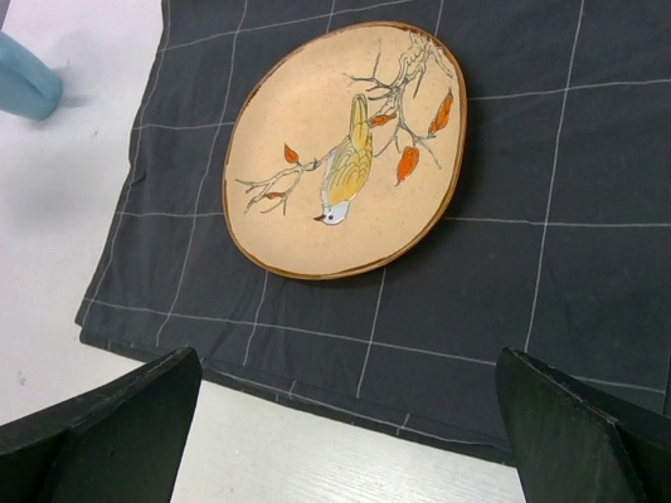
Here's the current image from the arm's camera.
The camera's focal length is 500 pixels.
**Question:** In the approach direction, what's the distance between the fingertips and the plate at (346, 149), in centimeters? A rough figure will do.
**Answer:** 24 centimeters or so.

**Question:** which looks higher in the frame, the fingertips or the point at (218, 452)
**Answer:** The fingertips are higher in the frame.

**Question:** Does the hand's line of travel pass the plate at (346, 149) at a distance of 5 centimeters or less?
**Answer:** No.

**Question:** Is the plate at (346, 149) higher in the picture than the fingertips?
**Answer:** Yes.

